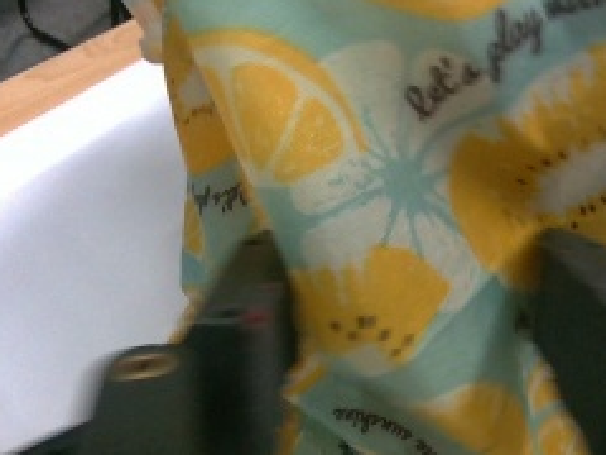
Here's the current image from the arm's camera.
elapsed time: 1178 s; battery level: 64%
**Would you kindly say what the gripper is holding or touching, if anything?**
The gripper appears to be holding a piece of patterned fabric.

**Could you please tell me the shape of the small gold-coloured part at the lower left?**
Round or oval

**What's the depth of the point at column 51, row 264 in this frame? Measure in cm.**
Looks like 29.1 centimeters.

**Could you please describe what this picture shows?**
A teal fabric item printed with yellow fruit slices, white flower-like shapes and dark lettering is between dark gripper fingers, beside a white surface with a wooden edge.

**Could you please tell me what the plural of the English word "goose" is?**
The plural of "goose" is "geese".

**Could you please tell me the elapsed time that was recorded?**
The elapsed time was 1178 s.

